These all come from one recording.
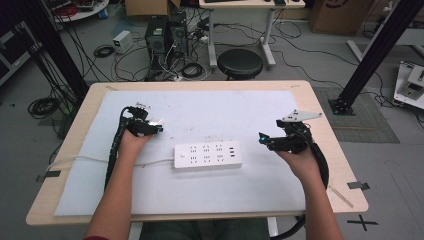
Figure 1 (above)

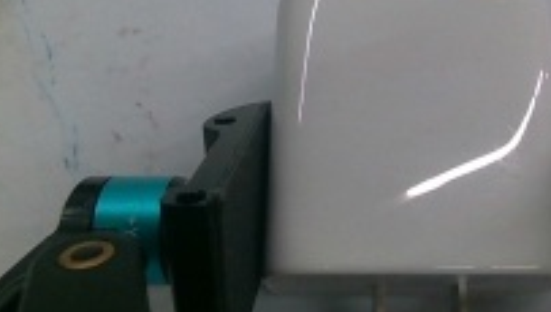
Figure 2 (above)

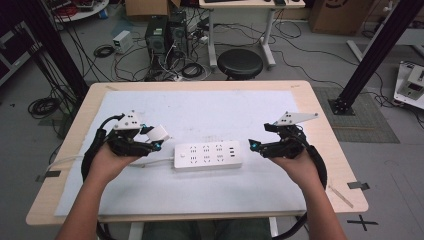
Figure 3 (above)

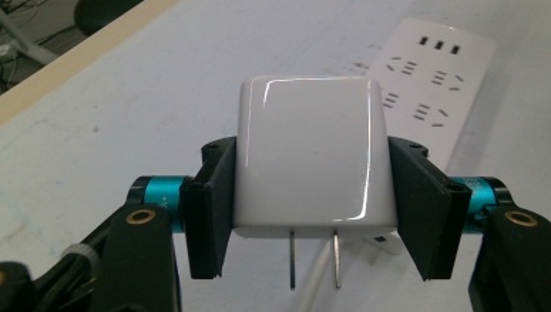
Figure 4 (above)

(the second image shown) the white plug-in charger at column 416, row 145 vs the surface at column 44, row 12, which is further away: The surface at column 44, row 12
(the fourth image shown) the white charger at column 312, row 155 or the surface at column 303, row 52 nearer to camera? The white charger at column 312, row 155
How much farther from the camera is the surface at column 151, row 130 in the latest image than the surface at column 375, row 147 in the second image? 21.5 cm
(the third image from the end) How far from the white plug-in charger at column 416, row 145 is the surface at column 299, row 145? 1.6 cm
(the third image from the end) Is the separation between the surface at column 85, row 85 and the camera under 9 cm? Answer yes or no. No
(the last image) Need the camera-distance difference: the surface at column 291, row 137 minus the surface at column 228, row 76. -23.4 cm
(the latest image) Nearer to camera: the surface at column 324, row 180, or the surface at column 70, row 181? The surface at column 324, row 180
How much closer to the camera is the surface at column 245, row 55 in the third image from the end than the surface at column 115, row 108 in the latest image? 19.0 cm
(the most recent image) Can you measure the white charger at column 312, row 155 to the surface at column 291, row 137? 0.8 cm
